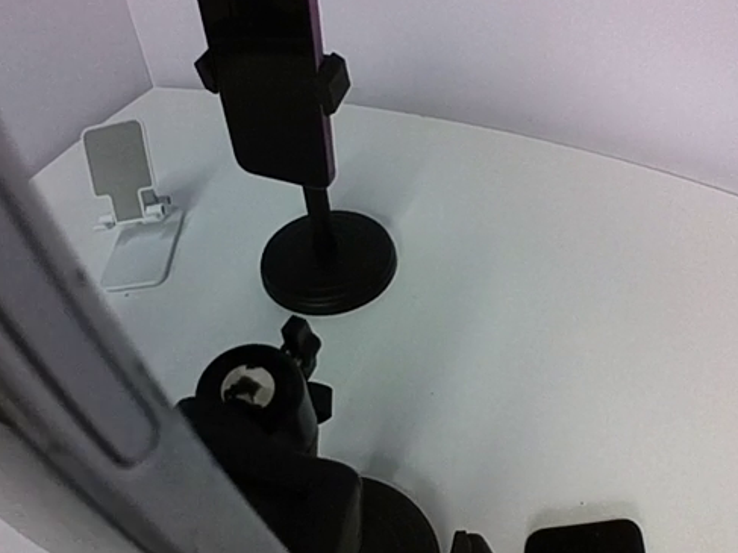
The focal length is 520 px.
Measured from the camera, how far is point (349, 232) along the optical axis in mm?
442

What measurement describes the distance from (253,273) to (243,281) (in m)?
0.01

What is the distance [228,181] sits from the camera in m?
0.54

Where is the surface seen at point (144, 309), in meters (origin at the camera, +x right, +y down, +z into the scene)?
(-0.191, 0.027, 0.416)

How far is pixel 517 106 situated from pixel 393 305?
322mm

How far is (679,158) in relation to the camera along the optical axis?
514 millimetres

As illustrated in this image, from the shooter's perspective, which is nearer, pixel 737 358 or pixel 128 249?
pixel 737 358

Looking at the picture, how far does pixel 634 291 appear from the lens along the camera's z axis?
1.274 ft

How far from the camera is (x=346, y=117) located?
62.5cm

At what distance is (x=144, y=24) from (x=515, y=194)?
64.2cm

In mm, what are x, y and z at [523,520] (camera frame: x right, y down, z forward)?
(91, 140, 271)

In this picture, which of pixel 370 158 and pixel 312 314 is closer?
pixel 312 314

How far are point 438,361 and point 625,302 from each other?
0.16 meters

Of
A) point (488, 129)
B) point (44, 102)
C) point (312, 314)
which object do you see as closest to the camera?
point (312, 314)

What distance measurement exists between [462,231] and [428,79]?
0.25m

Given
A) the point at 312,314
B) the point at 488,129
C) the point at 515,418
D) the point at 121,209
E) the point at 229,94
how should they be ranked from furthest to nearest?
the point at 488,129 → the point at 121,209 → the point at 312,314 → the point at 515,418 → the point at 229,94

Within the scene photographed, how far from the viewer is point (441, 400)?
33.5 centimetres

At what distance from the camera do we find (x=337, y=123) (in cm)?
61.6

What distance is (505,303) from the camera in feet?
1.28

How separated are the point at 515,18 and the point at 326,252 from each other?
1.090ft

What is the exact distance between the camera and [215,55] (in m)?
0.27

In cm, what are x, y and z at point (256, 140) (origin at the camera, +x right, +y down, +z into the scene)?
(-6.8, -8.4, 30.8)
